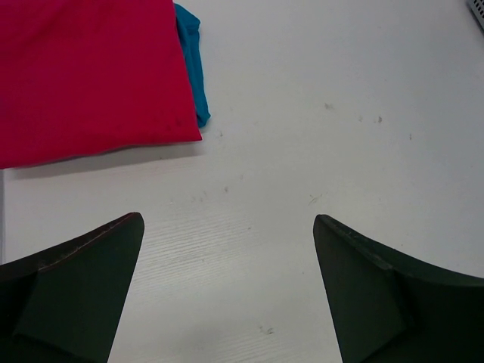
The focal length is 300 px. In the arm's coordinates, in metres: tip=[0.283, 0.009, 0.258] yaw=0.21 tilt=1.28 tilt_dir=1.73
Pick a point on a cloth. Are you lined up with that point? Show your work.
Cloth: pixel (187, 22)
Going straight down, the gripper lands at: (200, 271)
Offset right in the image ≈ -0.043 m
Offset up in the image ≈ 0.365 m
Image right, in the arm's axes = (cos(yaw), sin(yaw)) = (cos(0.21), sin(0.21)) = (0.978, 0.208)
Image up, in the arm's axes = (-sin(yaw), cos(yaw)) = (-0.208, 0.978)
Move = offset right × image right + offset up × image up = -0.043 × (0.978, 0.208) + 0.365 × (-0.208, 0.978) = (-0.118, 0.348) m
Target = tip + move = (0.283, 0.009) + (-0.118, 0.348) = (0.165, 0.357) m
Distance to move = √((-0.118)² + 0.348²) = 0.367 m
Lined up (within 0.02 m)? 0.367 ≥ 0.02, so no
